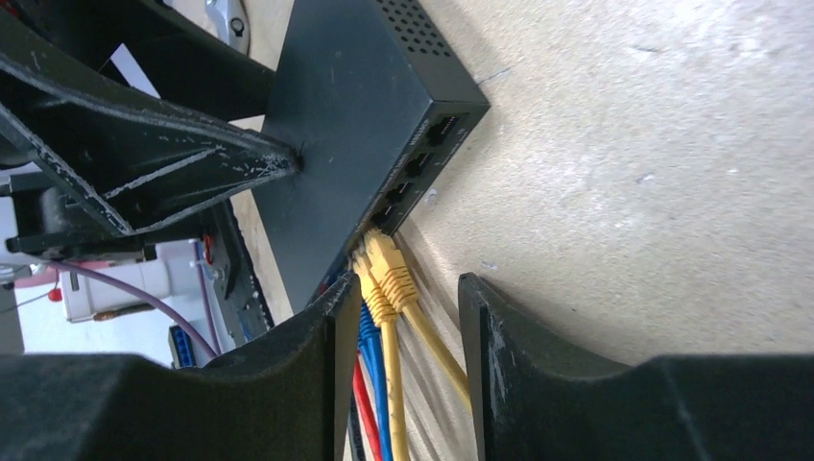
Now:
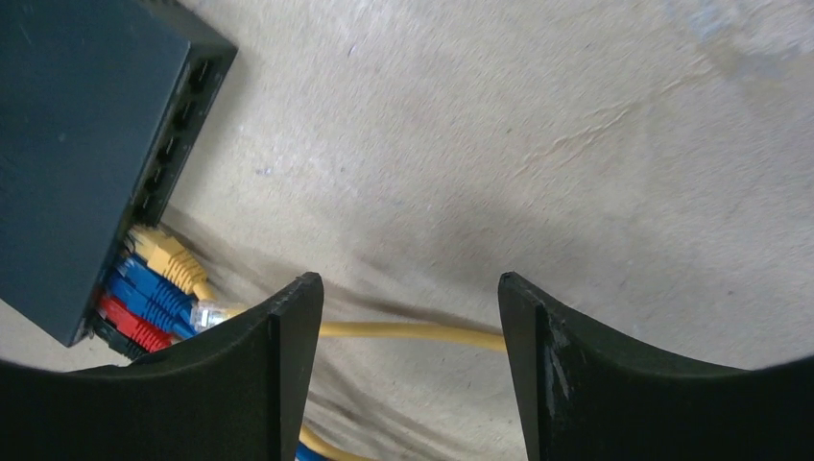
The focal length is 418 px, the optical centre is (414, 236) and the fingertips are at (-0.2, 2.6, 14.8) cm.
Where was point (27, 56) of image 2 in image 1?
[328, 91]
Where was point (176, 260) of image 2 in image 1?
[392, 274]
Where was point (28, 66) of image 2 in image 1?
[327, 99]
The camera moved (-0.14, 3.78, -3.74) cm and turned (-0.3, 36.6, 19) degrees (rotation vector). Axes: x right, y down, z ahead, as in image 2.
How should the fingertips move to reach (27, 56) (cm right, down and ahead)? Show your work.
Match in image 1: (328, 91)
Lens distortion: small
Corrected for the turn = (328, 91) rotated by (0.3, -36.6, -19) degrees = (-132, 127)
Disparity in x = -132 − 27 = -159 px
Pixels from centre = -132 − 414 = -546 px
Depth = (focal length × move right − pixels from centre × move ahead) ÷ disparity = (418 × (-0.14) − (-546) × (-3.74)) ÷ (-159) = (-58.52 − 2042.04) ÷ (-159) = -2100.56 ÷ (-159) = 13.2 cm
Right of the camera ≈ -12.4 cm
Down from the camera ≈ -5.8 cm
From the fingertips = (right, down, depth) − fingertips = (-12.4, -5.8, 13.2) − (-0.2, 2.6, 14.8) = (-12.2, -8.4, -1.6) cm
Would the fingertips close on that exact spot? no
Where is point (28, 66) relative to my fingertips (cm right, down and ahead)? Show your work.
Match in image 1: (327, 99)
Lens distortion: small
Corrected for the turn = (327, 99) rotated by (0.3, -36.6, -19) degrees = (-129, 139)
Disparity in x = -129 − 28 = -157 px
Pixels from centre = -129 − 414 = -543 px
Depth = (focal length × move right − pixels from centre × move ahead) ÷ disparity = (418 × (-0.14) − (-543) × (-3.74)) ÷ (-157) = (-58.52 − 2030.82) ÷ (-157) = -2089.34 ÷ (-157) = 13.3 cm
Right of the camera ≈ -12.5 cm
Down from the camera ≈ -5.5 cm
From the fingertips = (right, down, depth) − fingertips = (-12.5, -5.5, 13.3) − (-0.2, 2.6, 14.8) = (-12.3, -8.1, -1.5) cm
Would the fingertips close on that exact spot? no
